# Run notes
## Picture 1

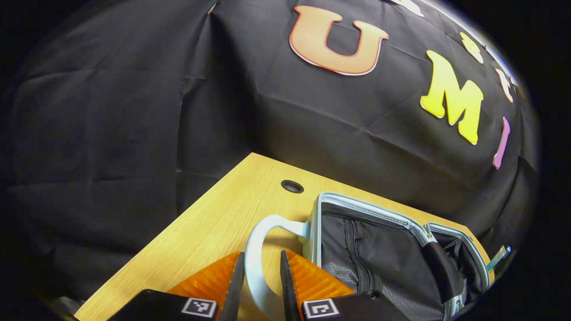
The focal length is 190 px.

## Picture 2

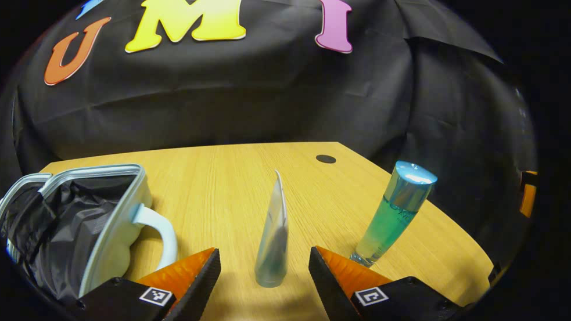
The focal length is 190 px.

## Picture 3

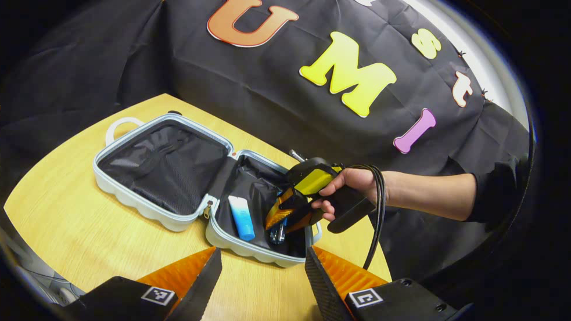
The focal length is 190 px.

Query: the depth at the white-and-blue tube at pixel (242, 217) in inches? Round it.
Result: 14 inches
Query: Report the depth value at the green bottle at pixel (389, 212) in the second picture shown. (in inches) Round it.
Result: 5 inches
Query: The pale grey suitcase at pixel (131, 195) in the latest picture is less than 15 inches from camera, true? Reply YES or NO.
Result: YES
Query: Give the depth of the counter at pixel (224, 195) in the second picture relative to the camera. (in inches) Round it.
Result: 11 inches
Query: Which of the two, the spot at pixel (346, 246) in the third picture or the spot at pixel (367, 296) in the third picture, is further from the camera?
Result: the spot at pixel (346, 246) in the third picture
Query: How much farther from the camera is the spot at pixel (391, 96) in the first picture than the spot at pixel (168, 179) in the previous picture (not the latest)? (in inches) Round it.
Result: 5 inches
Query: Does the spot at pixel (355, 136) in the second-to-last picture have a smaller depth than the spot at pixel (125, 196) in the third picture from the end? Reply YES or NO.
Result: NO
